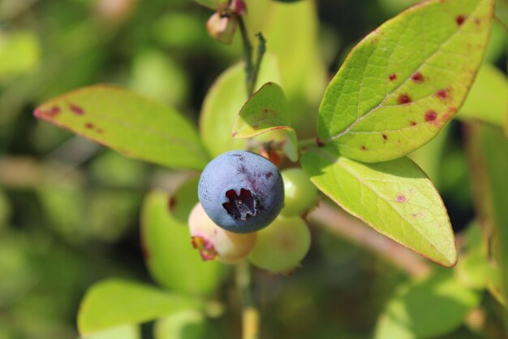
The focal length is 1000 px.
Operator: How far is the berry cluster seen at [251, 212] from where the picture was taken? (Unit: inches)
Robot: 5.9 inches
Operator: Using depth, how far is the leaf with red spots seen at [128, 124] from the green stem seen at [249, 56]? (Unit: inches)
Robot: 1.1 inches
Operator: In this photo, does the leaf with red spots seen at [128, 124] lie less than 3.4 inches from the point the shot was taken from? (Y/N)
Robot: N
